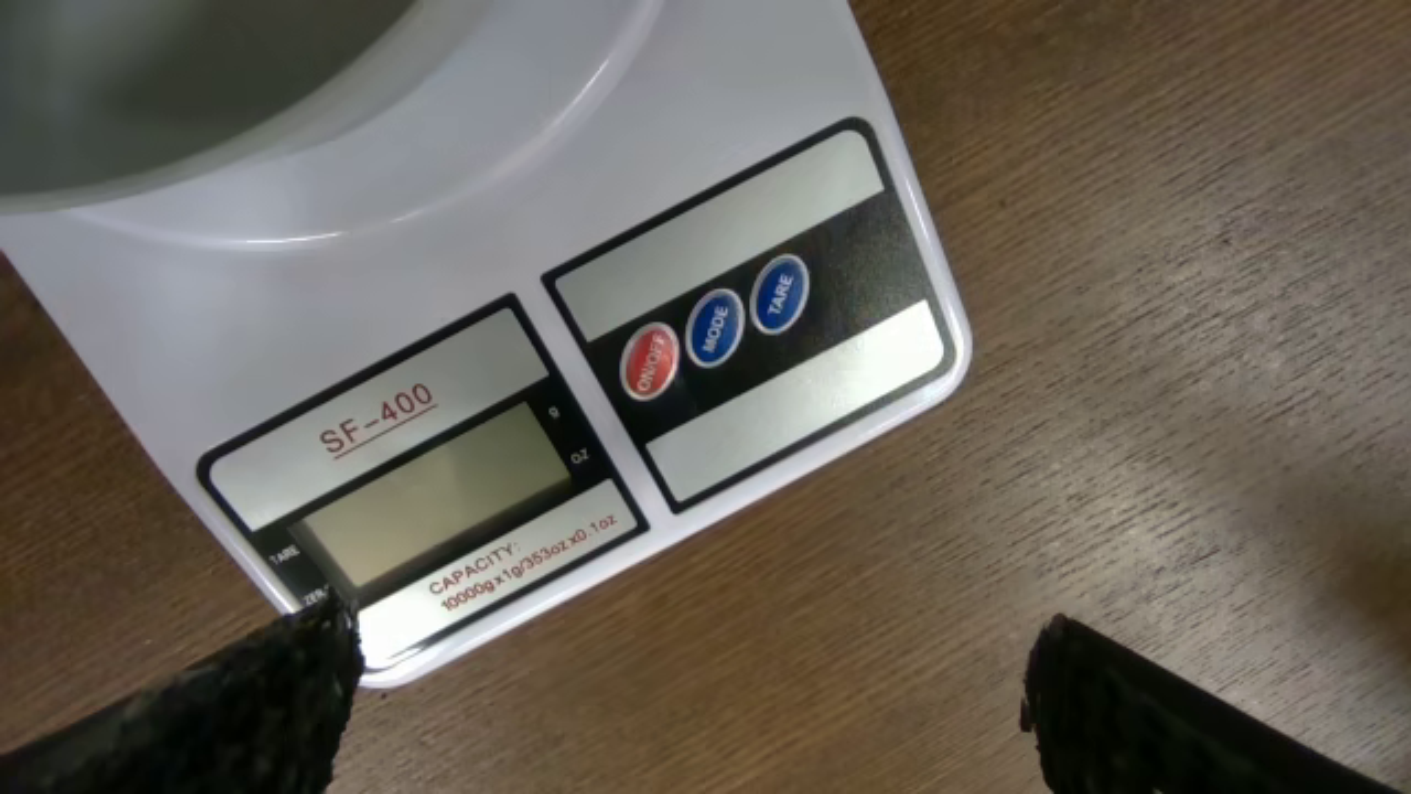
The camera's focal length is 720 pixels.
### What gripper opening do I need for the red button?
1.1 centimeters.

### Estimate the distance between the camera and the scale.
13.4 centimeters.

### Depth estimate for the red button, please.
14.0 centimeters.

